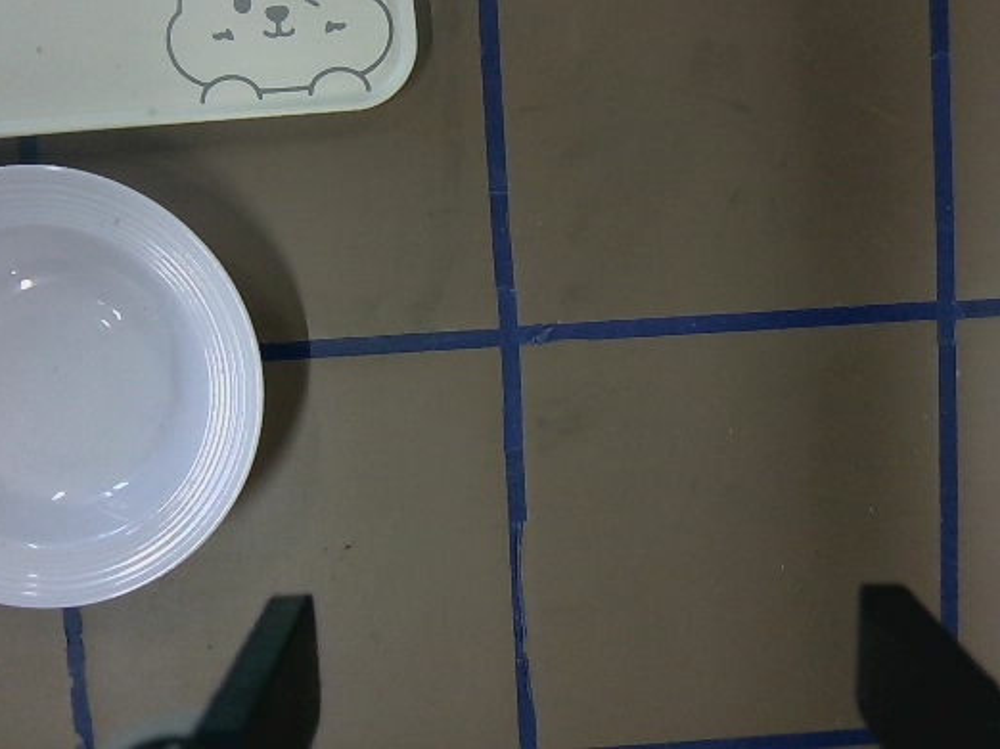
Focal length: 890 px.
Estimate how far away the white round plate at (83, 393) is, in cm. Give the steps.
Physical size: about 22.3 cm
Edge pixels: (80, 171), (80, 604)
Size in the image = 604 - 171 = 433 px
Distance = focal length * physical size / size in the image = 890 * 22.3 / 433 = 45.8 cm
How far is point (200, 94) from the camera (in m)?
0.461
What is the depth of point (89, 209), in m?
0.438
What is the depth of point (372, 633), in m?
0.490
